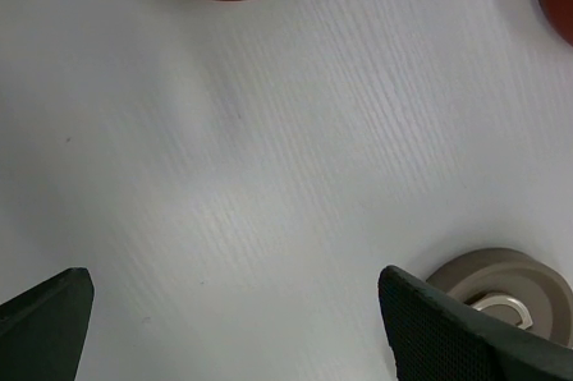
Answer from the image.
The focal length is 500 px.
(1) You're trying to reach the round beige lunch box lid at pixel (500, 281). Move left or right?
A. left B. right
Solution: B
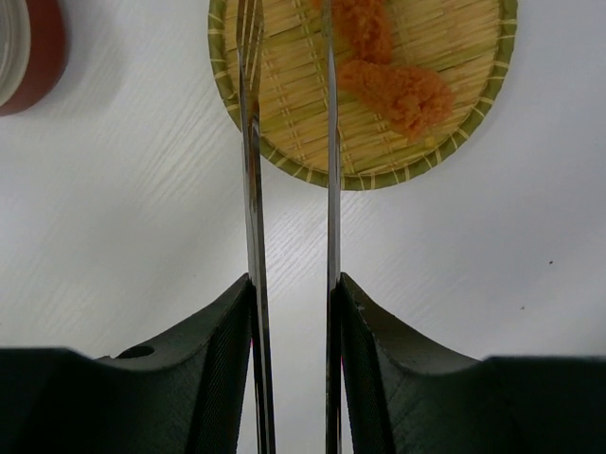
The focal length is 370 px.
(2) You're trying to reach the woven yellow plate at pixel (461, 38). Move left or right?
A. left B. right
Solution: B
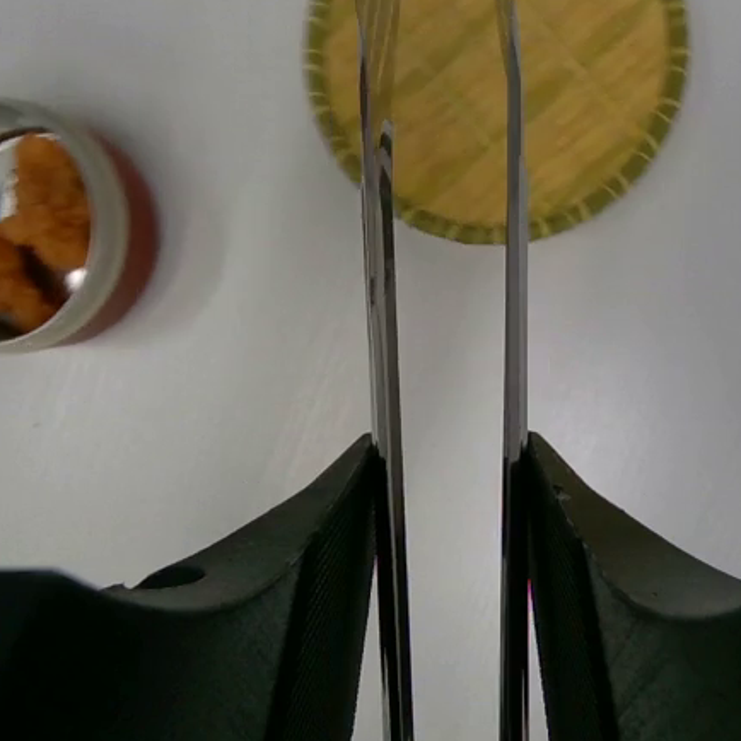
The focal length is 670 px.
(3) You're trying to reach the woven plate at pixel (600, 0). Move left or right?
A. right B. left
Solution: A
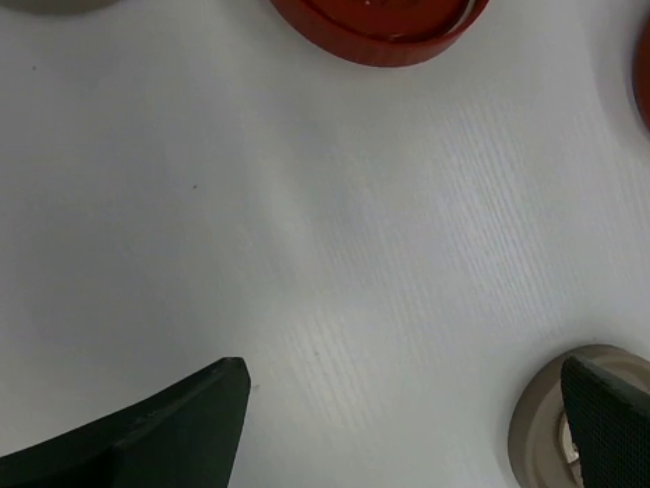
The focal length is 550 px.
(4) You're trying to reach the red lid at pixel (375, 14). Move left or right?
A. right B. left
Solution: B
